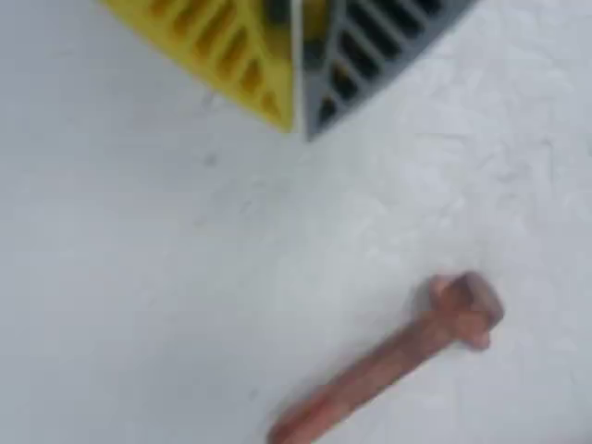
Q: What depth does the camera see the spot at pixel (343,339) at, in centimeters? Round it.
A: Approximately 19 centimeters
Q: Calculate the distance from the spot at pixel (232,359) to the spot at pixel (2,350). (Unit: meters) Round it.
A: Approximately 0.10 meters
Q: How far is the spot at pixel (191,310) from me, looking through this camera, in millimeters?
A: Approximately 188 millimeters
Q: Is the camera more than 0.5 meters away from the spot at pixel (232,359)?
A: No
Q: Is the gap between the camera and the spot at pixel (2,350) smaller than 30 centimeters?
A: Yes
